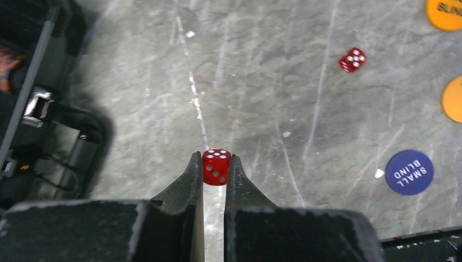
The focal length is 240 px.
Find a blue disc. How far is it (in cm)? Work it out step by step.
Location: (409, 170)
Edge pixels: (385, 172), (433, 172)
Size in the image = 433 − 385 = 48 px
True size ≈ 4.9 cm
Depth = focal length × true size / size in the image = 240 × 4.9 / 48 = 24.5 cm
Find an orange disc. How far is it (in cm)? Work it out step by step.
Location: (451, 98)
Edge pixels: (451, 81), (451, 118)
Size in the image = 118 − 81 = 37 px
True size ≈ 3.7 cm
Depth = focal length × true size / size in the image = 240 × 3.7 / 37 = 24.0 cm
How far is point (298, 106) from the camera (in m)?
0.243
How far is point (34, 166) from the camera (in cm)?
22.8
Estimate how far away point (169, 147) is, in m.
0.252
